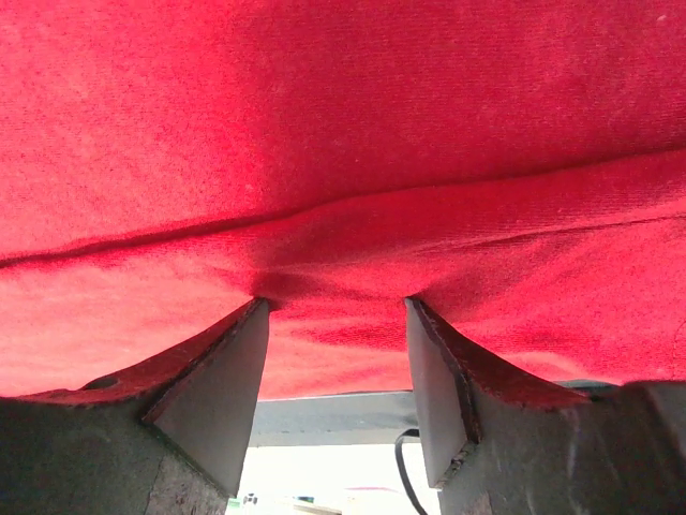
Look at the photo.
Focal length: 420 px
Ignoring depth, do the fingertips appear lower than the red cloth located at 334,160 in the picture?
yes
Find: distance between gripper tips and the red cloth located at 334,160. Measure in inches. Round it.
3 inches
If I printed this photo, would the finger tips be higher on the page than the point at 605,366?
yes
